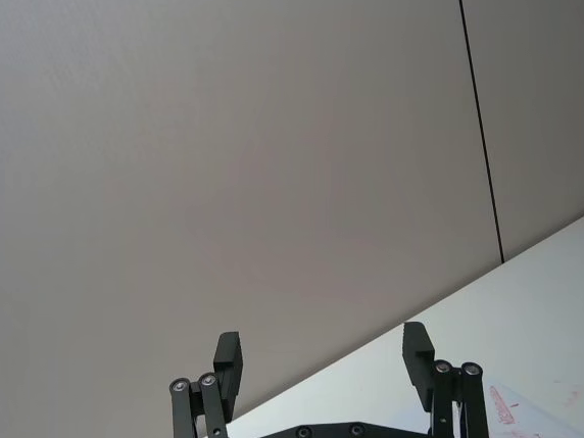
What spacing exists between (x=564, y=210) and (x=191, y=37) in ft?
2.03

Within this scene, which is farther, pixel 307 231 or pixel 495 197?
pixel 495 197

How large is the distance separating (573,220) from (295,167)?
1.729 feet

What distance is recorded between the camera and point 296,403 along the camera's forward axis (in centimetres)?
36.4

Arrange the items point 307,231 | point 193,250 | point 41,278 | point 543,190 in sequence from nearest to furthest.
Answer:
point 41,278
point 193,250
point 307,231
point 543,190

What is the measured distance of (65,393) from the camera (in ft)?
1.15

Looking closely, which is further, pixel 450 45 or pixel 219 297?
pixel 450 45

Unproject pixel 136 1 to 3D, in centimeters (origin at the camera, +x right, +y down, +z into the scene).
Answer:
(-12.6, -17.6, 32.1)

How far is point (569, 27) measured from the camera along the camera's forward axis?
22.18 inches

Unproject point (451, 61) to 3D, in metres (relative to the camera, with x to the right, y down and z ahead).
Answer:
(0.193, -0.190, 0.476)

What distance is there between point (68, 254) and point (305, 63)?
0.903 feet

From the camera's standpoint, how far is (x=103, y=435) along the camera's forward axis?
1.227 feet

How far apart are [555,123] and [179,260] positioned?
573mm

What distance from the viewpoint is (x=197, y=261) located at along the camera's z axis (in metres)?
0.38

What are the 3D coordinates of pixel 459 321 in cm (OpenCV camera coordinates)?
(17.0, 10.3, 40.3)

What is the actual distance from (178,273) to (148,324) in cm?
5.3

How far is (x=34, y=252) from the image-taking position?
1.050 ft

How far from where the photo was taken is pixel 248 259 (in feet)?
1.32

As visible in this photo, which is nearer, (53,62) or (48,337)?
(53,62)

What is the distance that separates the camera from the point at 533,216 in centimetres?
60.0

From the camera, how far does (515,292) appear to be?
419 mm

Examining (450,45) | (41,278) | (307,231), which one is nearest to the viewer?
(41,278)

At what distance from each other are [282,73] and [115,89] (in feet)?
0.49
